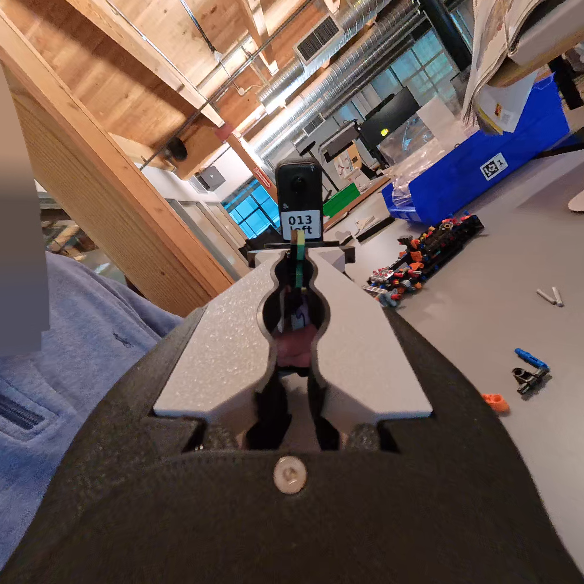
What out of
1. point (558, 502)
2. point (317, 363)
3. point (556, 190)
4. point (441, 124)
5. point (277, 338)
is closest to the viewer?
point (317, 363)

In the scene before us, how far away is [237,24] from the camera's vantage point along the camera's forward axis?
11.886ft

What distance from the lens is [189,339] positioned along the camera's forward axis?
8.3cm

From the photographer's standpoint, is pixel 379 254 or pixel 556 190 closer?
pixel 556 190

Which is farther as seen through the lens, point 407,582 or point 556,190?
point 556,190

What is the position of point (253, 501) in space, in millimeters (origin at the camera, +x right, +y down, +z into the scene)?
(-6, 34, 48)

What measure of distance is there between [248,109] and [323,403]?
5.82 meters

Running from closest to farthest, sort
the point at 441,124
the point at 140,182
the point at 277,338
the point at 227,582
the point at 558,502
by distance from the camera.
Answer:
the point at 227,582, the point at 558,502, the point at 277,338, the point at 441,124, the point at 140,182

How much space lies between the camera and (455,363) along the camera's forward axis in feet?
0.81

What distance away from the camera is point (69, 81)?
9.274 feet

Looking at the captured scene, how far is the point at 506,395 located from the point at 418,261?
25.6 centimetres

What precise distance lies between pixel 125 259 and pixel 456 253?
789 mm

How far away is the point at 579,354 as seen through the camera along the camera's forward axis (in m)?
0.18

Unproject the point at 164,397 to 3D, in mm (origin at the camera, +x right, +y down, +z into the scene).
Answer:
(-30, 24, 68)

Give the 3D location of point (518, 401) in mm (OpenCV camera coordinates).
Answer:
(148, 71, 187)

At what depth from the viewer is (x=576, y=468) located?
0.14 metres

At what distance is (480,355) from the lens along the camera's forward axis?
23.5 cm

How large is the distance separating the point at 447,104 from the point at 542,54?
10.09 inches

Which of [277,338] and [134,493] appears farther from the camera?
[277,338]

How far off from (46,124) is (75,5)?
7.404 ft

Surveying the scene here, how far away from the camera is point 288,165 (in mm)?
259

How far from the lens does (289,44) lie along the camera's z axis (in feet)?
14.42

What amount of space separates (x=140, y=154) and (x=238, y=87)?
198.9 cm
